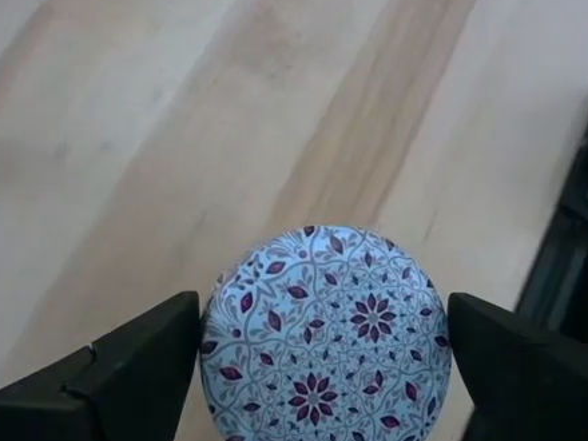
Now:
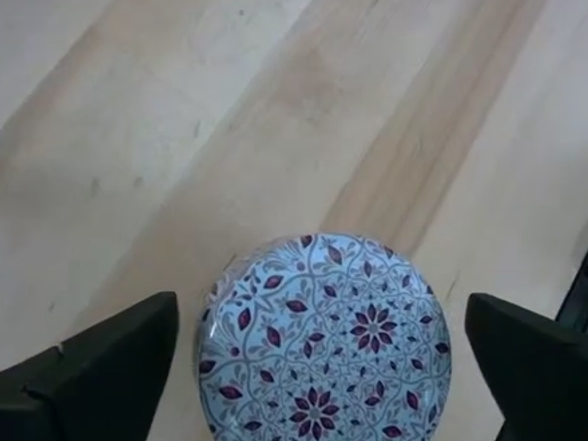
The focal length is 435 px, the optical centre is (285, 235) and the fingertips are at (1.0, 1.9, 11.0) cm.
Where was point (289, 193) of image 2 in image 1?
[255, 149]
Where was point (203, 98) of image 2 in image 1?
[162, 62]
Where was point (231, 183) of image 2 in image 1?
[197, 143]
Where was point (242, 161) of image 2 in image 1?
[206, 120]
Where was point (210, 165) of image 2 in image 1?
[174, 126]
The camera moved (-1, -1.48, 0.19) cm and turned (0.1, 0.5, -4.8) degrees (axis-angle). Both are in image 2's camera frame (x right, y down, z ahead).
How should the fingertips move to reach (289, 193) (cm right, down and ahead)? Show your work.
In image 1: (255, 149)
Lens distortion: small
With the camera's turn undone = (255, 149) rotated by (-0.1, -0.5, 4.8) degrees = (258, 147)
Shift in y = 147 - 193 = -46 px
Pixels from centre = 147 - 235 = -88 px
Depth = (focal length · move down - pixels from centre · move ahead) / shift = (435 · (-1.48) - (-88) · 0.19) / (-46) = (-643.8 - (-16.72)) / (-46) = -627.08 / (-46) = 13.6 cm
Right of the camera = (x - centre x) · depth / focal length = (289 - 285) · 13.6 / 435 = 0.1 cm
Down from the camera = (y - centre y) · depth / focal length = (193 - 235) · 13.6 / 435 = -1.3 cm
From the fingertips = (right, down, depth) - fingertips = (0.1, -1.3, 13.6) - (1.0, 1.9, 11.0) = (-0.9, -3.2, 2.6) cm
Would the fingertips close on that exact spot? no
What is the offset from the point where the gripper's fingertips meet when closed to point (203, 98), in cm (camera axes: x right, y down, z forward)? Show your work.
In image 1: (162, 62)
Lens distortion: small
With the camera's turn undone = (162, 62) rotated by (-0.1, -0.5, 4.8) degrees = (173, 53)
Shift in y = 53 - 98 = -45 px
Pixels from centre = 53 - 235 = -182 px
Depth = (focal length · move down - pixels from centre · move ahead) / shift = (435 · (-1.48) - (-182) · 0.19) / (-45) = (-643.8 - (-34.58)) / (-45) = -609.22 / (-45) = 13.5 cm
Right of the camera = (x - centre x) · depth / focal length = (203 - 285) · 13.5 / 435 = -2.5 cm
Down from the camera = (y - centre y) · depth / focal length = (98 - 235) · 13.5 / 435 = -4.3 cm
From the fingertips = (right, down, depth) - fingertips = (-2.5, -4.3, 13.5) - (1.0, 1.9, 11.0) = (-3.5, -6.2, 2.5) cm
Would the fingertips close on that exact spot? no
